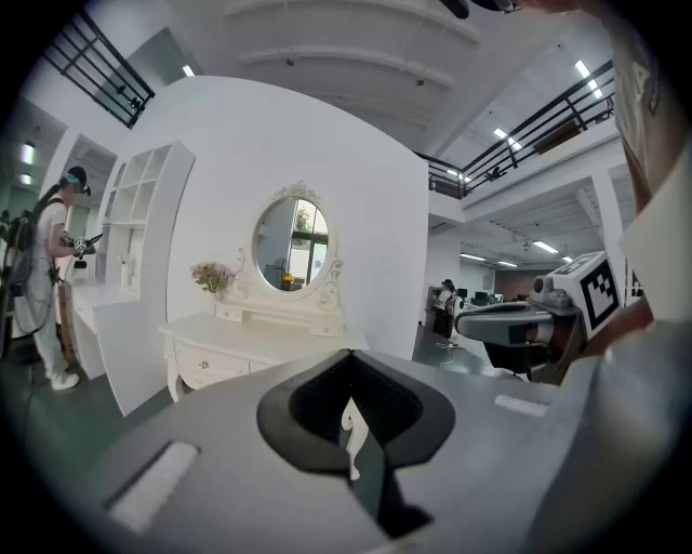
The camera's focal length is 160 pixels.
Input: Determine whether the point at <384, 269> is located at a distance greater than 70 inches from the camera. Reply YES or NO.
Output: NO
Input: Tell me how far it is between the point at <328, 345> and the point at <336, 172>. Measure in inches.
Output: 39.8 inches
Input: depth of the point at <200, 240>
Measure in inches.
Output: 32.9 inches
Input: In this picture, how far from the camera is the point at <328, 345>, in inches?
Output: 27.2 inches
